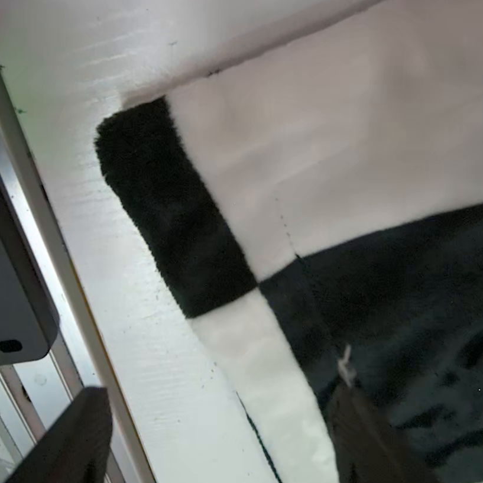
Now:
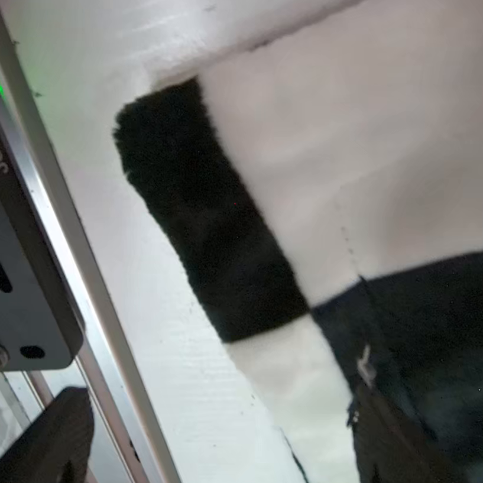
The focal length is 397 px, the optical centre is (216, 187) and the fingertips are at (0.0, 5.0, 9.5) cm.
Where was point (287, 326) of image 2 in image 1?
[240, 299]
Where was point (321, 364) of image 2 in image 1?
[268, 330]
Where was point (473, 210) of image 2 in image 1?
[378, 197]
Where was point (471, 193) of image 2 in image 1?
[375, 184]
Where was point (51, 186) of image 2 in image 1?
[29, 191]
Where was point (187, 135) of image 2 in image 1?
[157, 142]
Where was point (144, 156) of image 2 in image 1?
[121, 160]
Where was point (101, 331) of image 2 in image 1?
[74, 322]
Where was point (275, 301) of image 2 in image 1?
[230, 279]
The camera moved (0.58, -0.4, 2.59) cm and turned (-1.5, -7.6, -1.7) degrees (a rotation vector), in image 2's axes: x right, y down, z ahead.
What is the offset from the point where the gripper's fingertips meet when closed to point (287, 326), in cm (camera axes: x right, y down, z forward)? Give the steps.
Same point in image 1: (240, 299)
Lens distortion: small
Corrected for the turn = (240, 299) rotated by (1.5, 7.6, 1.7) degrees = (290, 291)
Disparity in y = 291 - 326 = -35 px
Pixels from centre = 291 - 187 = 104 px
Depth = (focal length × move down - pixels from centre × move ahead) / disparity = (397 × (-0.4) - 104 × 2.59) / (-35) = (-158.8 - 269.36) / (-35) = -428.16 / (-35) = 12.2 cm
Right of the camera ≈ 2.2 cm
Down from the camera ≈ 4.0 cm
From the fingertips = (right, down, depth) - fingertips = (2.2, 4.0, 12.2) - (0.0, 5.0, 9.5) = (2.2, -1.0, 2.7) cm
Would closing now pinch that exact spot? no
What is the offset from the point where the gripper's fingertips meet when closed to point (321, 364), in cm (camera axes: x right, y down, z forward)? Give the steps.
Same point in image 1: (268, 330)
Lens distortion: small
Corrected for the turn = (268, 330) rotated by (1.5, 7.6, 1.7) degrees = (318, 324)
Disparity in y = 324 - 364 = -40 px
Pixels from centre = 324 - 187 = 137 px
Depth = (focal length × move down - pixels from centre × move ahead) / disparity = (397 × (-0.4) - 137 × 2.59) / (-40) = (-158.8 - 354.83) / (-40) = -513.63 / (-40) = 12.8 cm
Right of the camera ≈ 3.4 cm
Down from the camera ≈ 5.3 cm
From the fingertips = (right, down, depth) - fingertips = (3.4, 5.3, 12.8) - (0.0, 5.0, 9.5) = (3.4, 0.3, 3.3) cm
Would closing now pinch that exact spot? no
